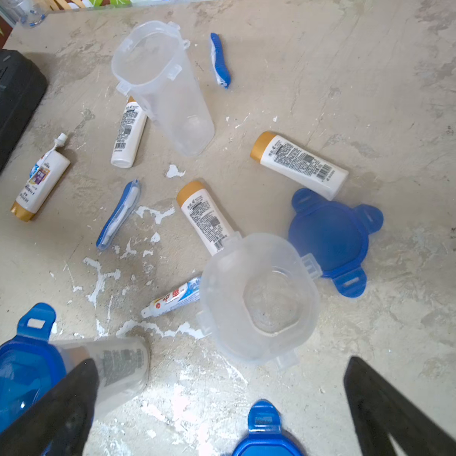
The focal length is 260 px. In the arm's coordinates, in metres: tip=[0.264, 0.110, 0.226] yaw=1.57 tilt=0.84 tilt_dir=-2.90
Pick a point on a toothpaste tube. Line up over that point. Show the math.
Toothpaste tube: pixel (186, 293)
Going straight down, the gripper lands at: (270, 342)
Error right in the picture ~ -0.097 m
Error up in the picture ~ 0.051 m
Picture right, in the arm's axes = (cos(yaw), sin(yaw)) = (cos(1.57), sin(1.57)) = (0.001, 1.000)
Picture up, in the arm's axes = (-sin(yaw), cos(yaw)) = (-1.000, 0.001)
Move = error right * picture right + error up * picture up = -0.097 * (0.001, 1.000) + 0.051 * (-1.000, 0.001) = (-0.051, -0.097) m
Target = tip + move = (0.264, 0.110) + (-0.051, -0.097) = (0.213, 0.013) m
Length of the move = sqrt((-0.051)**2 + (-0.097)**2) = 0.110 m
Lined up before the move (within 0.02 m)? 0.110 >= 0.02, so no
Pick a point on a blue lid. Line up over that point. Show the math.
Blue lid: pixel (331, 228)
Going straight down, the gripper lands at: (270, 342)
Error right in the picture ~ 0.078 m
Error up in the picture ~ 0.116 m
Picture right, in the arm's axes = (cos(yaw), sin(yaw)) = (cos(1.57), sin(1.57)) = (0.001, 1.000)
Picture up, in the arm's axes = (-sin(yaw), cos(yaw)) = (-1.000, 0.001)
Move = error right * picture right + error up * picture up = 0.078 * (0.001, 1.000) + 0.116 * (-1.000, 0.001) = (-0.116, 0.078) m
Target = tip + move = (0.264, 0.110) + (-0.116, 0.078) = (0.148, 0.188) m
Length of the move = sqrt((-0.116)**2 + 0.078**2) = 0.140 m
Lined up before the move (within 0.02 m)? 0.140 >= 0.02, so no
